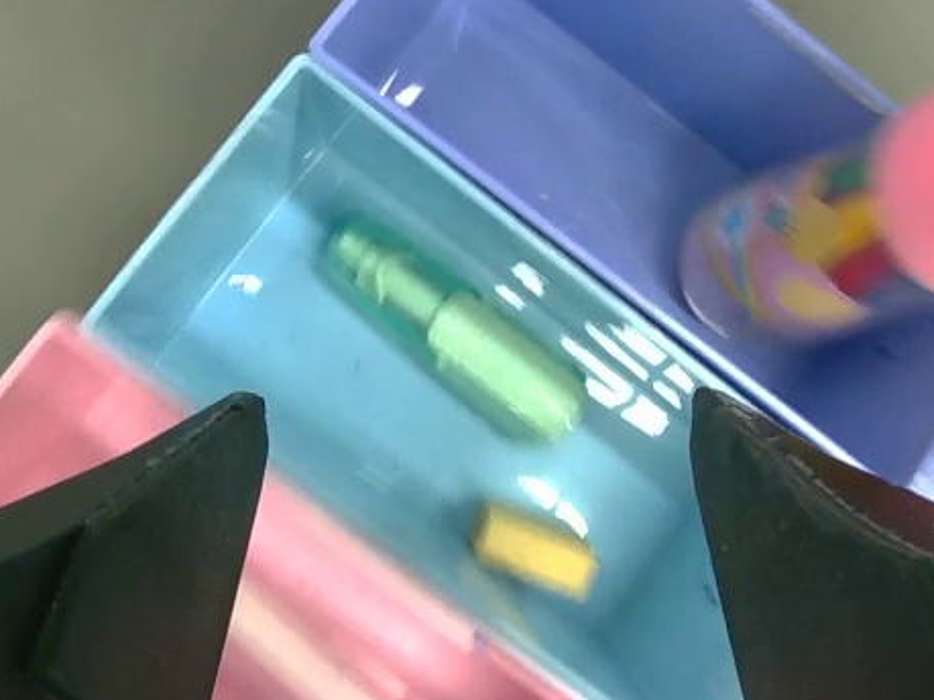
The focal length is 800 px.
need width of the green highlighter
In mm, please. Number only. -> 24
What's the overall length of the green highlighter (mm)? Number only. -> 89
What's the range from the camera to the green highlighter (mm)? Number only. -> 232
